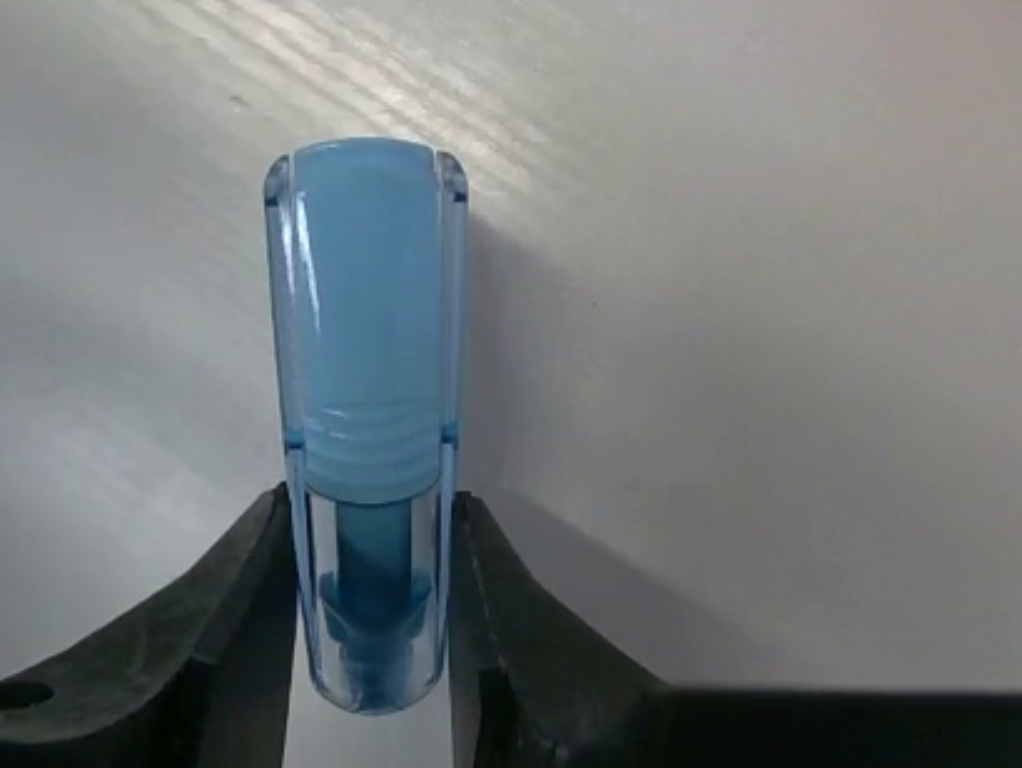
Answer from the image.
Operator: Report the longest visible dimension of the stubby blue marker. Reply in plain English.
Robot: I make the stubby blue marker about 84 millimetres.
Operator: From this photo, how wide is the stubby blue marker? Reply in plain English.
Robot: About 25 millimetres.
Operator: What's the range from the camera to the stubby blue marker? Reply in plain English.
Robot: It's about 134 millimetres away.
